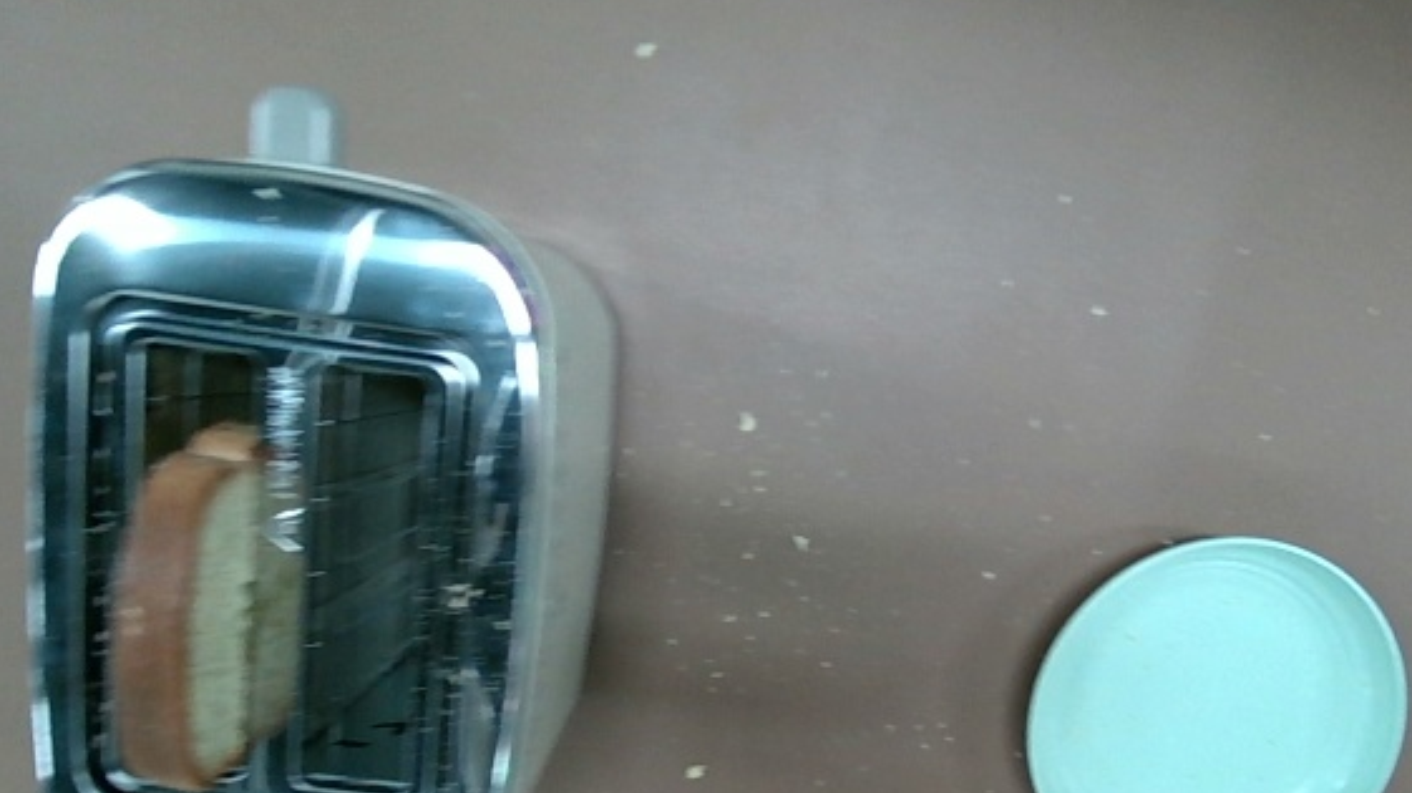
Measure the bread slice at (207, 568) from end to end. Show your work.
Real size ≈ 10.7 cm
Edge pixels: (199, 789), (213, 427)
Apparent size = √((213 - 199)² + (789 - 427)²) = 362 px
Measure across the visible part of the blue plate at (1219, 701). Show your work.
Real size ≈ 19.9 cm
Edge pixels: (1030, 719), (1405, 719)
Apparent size = 1405 - 1030 = 375 px
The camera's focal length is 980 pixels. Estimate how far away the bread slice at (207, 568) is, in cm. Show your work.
Depth = focal length × real size / apparent size = 980 × 10.7 / 362 = 29.0 cm
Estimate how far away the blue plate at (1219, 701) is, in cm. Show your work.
Depth = focal length × real size / apparent size = 980 × 19.9 / 375 = 52.0 cm
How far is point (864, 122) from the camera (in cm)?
45.9
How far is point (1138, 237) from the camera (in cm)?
47.5
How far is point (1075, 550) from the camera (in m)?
0.503
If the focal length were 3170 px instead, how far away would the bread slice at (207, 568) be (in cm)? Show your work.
Depth = focal length × real size / apparent size = 3170 × 10.7 / 362 = 93.7 cm
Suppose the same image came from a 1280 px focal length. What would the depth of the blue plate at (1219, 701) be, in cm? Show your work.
Depth = focal length × real size / apparent size = 1280 × 19.9 / 375 = 67.9 cm
